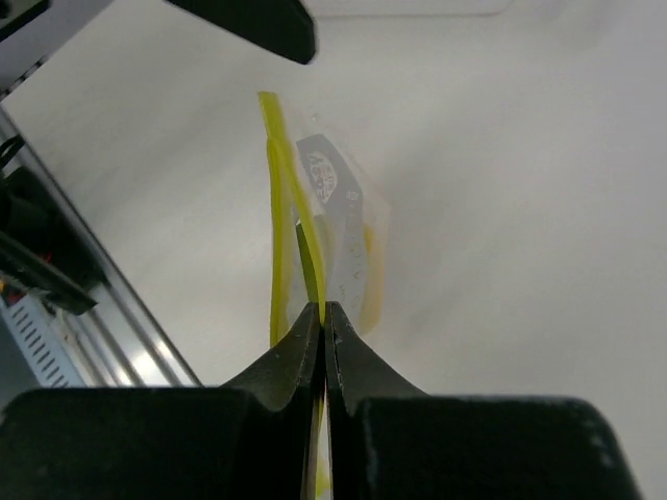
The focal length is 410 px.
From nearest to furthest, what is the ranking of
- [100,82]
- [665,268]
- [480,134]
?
[665,268], [480,134], [100,82]

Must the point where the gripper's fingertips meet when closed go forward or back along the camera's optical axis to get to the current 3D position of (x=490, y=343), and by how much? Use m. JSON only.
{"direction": "forward", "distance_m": 0.192}

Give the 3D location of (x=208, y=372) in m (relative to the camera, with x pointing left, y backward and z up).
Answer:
(0.118, -0.385, -0.113)

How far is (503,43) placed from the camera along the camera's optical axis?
1.365 ft

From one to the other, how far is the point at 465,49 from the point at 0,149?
0.547m

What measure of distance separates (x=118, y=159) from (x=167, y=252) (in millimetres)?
143

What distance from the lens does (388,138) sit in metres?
0.412

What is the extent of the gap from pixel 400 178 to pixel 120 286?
1.027 ft

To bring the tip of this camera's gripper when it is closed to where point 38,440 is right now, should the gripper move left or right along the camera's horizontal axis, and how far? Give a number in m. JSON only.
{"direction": "left", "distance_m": 0.019}

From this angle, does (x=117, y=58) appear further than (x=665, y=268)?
Yes

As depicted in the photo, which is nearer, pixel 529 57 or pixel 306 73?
pixel 529 57

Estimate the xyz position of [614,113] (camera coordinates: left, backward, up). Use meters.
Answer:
(-0.260, -0.373, 0.130)

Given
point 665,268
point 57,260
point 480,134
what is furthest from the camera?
point 57,260

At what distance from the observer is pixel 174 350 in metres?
0.399

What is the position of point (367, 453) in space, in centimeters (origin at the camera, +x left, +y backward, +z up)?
(-0.3, -3.4, -1.7)

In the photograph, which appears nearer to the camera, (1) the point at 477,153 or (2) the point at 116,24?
(1) the point at 477,153

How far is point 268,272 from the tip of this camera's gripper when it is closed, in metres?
0.257

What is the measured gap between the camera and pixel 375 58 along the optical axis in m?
0.441

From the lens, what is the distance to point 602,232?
34.7 cm

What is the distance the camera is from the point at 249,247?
0.411 metres

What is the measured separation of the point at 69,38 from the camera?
0.570 meters

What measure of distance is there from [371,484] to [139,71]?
0.592 meters

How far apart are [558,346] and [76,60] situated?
2.157 ft

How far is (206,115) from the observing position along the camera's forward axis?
467 mm

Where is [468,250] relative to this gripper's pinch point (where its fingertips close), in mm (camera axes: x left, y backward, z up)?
(-125, -217, 23)

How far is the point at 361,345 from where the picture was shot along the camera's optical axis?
10.0 cm

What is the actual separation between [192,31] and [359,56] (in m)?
0.224
